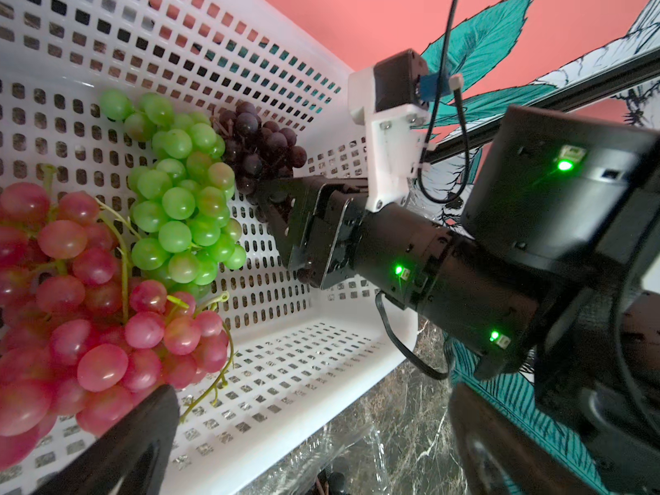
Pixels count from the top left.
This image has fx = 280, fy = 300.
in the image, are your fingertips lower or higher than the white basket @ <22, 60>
In the image, the fingertips appear lower than the white basket @ <22, 60>.
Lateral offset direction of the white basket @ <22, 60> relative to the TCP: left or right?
Easy: left.
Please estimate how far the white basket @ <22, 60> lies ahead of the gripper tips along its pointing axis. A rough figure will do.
14 centimetres or so.
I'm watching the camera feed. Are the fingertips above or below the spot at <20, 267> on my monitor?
In the frame, the fingertips are below the spot at <20, 267>.
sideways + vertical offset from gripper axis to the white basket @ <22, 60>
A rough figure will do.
Move the gripper 18 centimetres left and 10 centimetres up.
